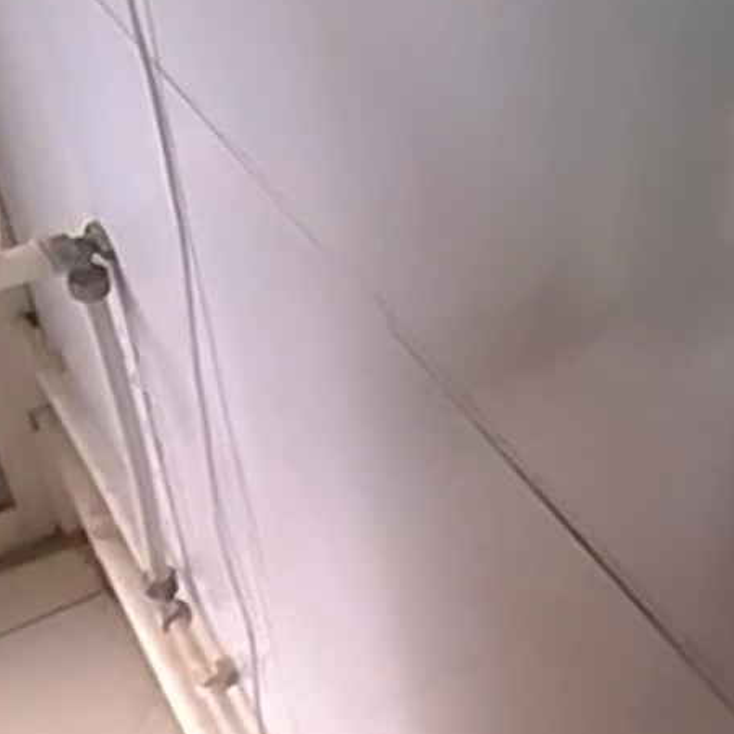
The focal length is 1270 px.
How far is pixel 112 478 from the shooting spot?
3.851ft

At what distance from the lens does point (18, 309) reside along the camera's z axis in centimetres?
135.8

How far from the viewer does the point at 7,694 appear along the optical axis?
1.384 m

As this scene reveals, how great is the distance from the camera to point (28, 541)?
5.101 feet

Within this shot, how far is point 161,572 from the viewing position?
101.7cm

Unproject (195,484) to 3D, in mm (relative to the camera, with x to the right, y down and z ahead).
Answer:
(-124, 87, 947)

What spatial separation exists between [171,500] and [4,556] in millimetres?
668

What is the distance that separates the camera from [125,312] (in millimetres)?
793

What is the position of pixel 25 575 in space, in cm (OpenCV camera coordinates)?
(-39.1, 24.2, 150.3)

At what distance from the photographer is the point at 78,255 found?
80.2cm

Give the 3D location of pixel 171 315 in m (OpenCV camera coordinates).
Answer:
(-0.112, -0.029, 0.752)

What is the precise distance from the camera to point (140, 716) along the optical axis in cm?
131.7

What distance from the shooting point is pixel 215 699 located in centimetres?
96.9
